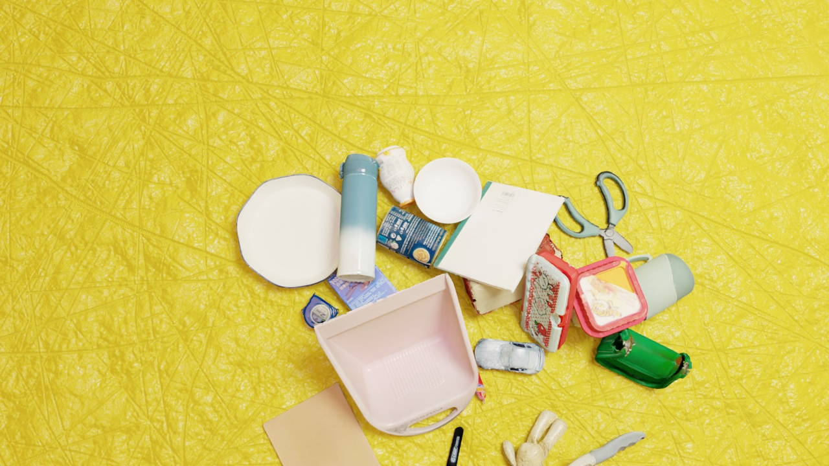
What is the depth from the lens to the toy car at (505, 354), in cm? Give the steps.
Edges: (474, 352), (545, 359)
Real size across the view ≈ 12.3 cm
Size in the image = √((545 − 474)² + (359 − 352)²) = 71 px
Focal length ≈ 590 px
Distance from the camera = focal length × real size / size in the image = 590 × 12.3 / 71 = 102.2 cm
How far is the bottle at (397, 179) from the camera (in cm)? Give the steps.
Edges: (383, 148), (409, 204)
Real size across the view ≈ 11.0 cm
Size in the image = √((409 − 383)² + (204 − 148)²) = 62 px
Distance from the camera = focal length × real size / size in the image = 590 × 11.0 / 62 = 104.7 cm
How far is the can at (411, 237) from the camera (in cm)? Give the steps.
Edges: (382, 221), (439, 248)
Real size across the view ≈ 11.1 cm
Size in the image = √((439 − 382)² + (248 − 221)²) = 63 px
Distance from the camera = focal length × real size / size in the image = 590 × 11.1 / 63 = 104.0 cm
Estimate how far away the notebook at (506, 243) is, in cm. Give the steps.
Edges: (525, 188), (474, 281)
Real size across the view ≈ 18.0 cm
Size in the image = √((525 − 474)² + (281 − 188)²) = 106 px
Distance from the camera = focal length × real size / size in the image = 590 × 18.0 / 106 = 100.2 cm
